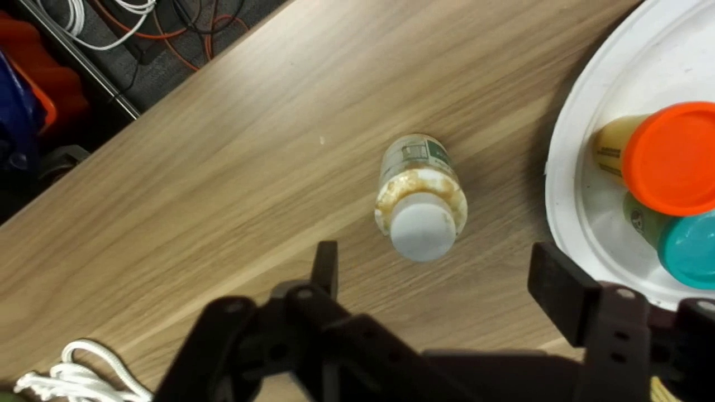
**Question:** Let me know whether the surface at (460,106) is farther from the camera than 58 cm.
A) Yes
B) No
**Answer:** B)

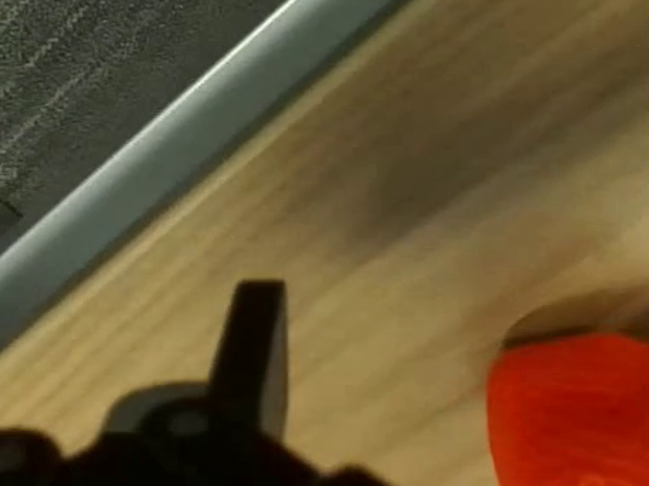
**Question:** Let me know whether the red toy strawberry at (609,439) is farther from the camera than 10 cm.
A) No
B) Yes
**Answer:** B)

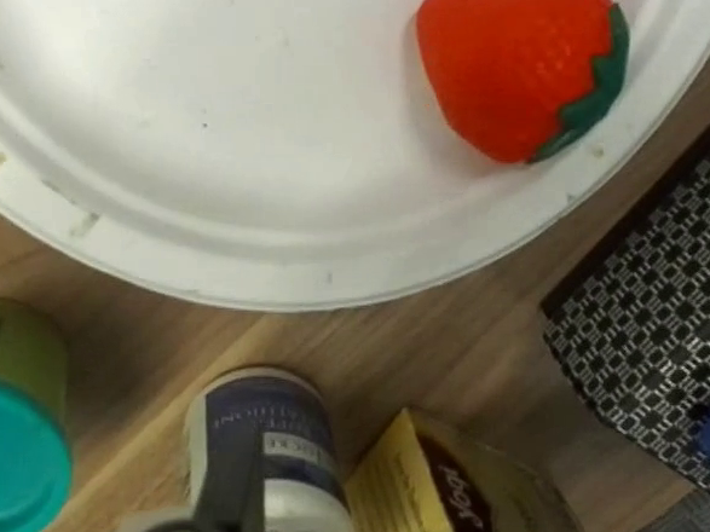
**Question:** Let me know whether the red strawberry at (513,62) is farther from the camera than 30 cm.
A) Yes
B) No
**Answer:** B)

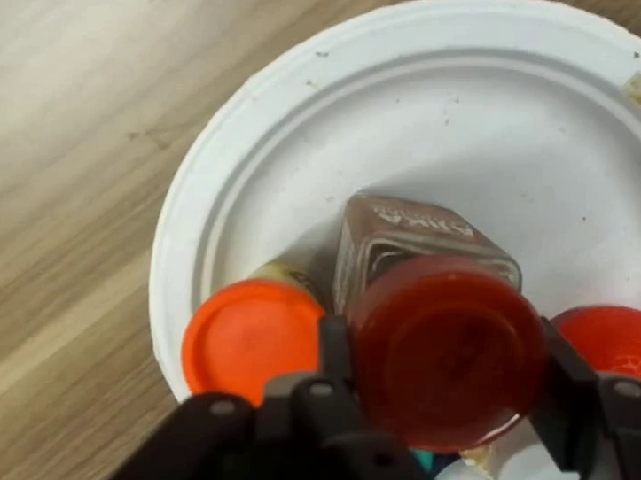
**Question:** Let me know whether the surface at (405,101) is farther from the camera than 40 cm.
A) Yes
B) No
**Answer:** B)

